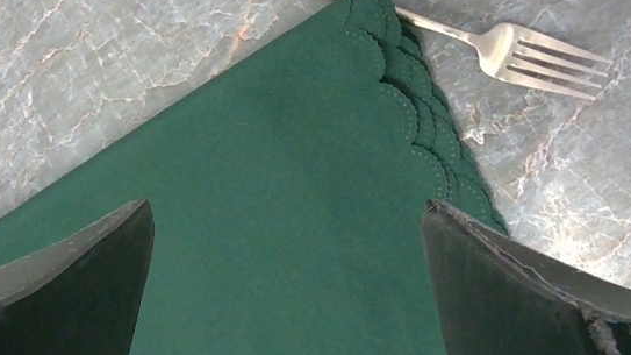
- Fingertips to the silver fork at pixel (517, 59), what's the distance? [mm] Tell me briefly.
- Roughly 160 mm.
